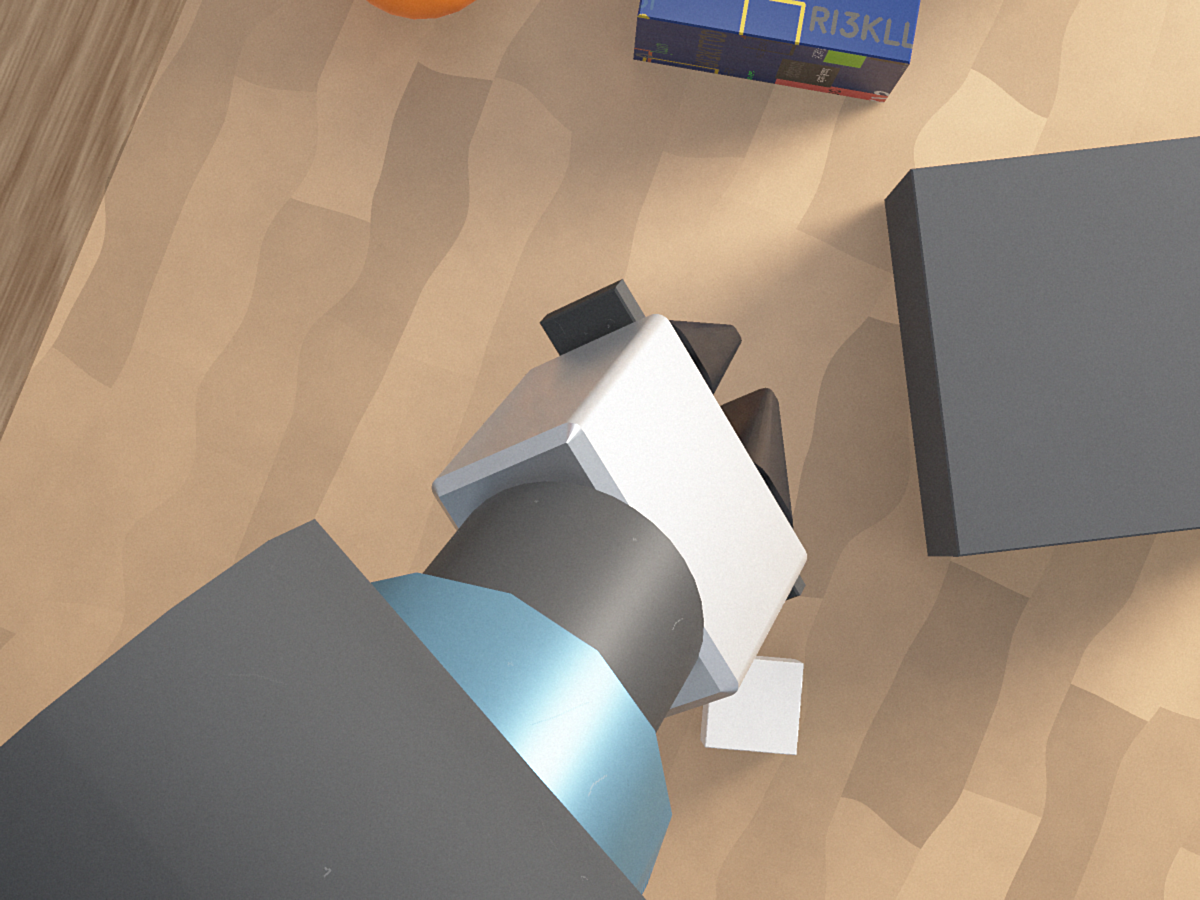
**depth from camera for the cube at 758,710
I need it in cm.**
86.2 centimetres

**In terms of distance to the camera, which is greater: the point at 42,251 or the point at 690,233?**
The point at 42,251

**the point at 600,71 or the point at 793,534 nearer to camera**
The point at 793,534

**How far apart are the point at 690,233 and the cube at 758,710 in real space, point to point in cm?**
20.1 centimetres

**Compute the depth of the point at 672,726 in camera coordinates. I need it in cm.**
89.7 centimetres

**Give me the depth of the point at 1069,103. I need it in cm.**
91.0 centimetres

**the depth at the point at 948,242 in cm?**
83.1 centimetres

